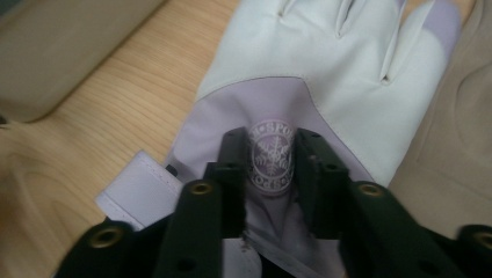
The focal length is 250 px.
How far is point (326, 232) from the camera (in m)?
0.077
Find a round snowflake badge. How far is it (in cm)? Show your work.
Position in the image: (270, 158)
Edges: (251, 156), (291, 156)
Apparent size = 291 − 251 = 40 px
Actual size ≈ 1.7 cm
Distance = focal length × actual size ÷ apparent size = 250 × 1.7 ÷ 40 = 10.6 cm
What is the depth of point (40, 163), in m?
0.197
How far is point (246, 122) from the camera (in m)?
0.122
